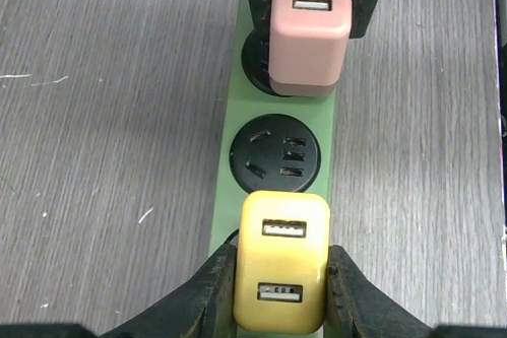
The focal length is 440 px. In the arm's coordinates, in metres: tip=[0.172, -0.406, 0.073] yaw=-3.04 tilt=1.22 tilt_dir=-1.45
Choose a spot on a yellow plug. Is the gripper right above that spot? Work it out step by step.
Yellow plug: at (280, 257)
Spot straight below the gripper: (276, 257)
Gap right in the picture ≈ 0.002 m
Gap up in the picture ≈ -0.006 m
Picture right, in the arm's axes = (cos(yaw), sin(yaw)) = (cos(-3.04), sin(-3.04)) = (-0.995, -0.101)
Picture up, in the arm's axes = (-sin(yaw), cos(yaw)) = (0.101, -0.995)
Move = gap right * picture right + gap up * picture up = 0.002 * (-0.995, -0.101) + (-0.006) * (0.101, -0.995) = (-0.003, 0.006) m
Goal = tip + move = (0.172, -0.406) + (-0.003, 0.006) = (0.169, -0.400) m
Length of the move = sqrt((-0.003)^2 + 0.006^2) = 0.007 m
Lined up (within 0.02 m)? 0.007 < 0.02, so yes
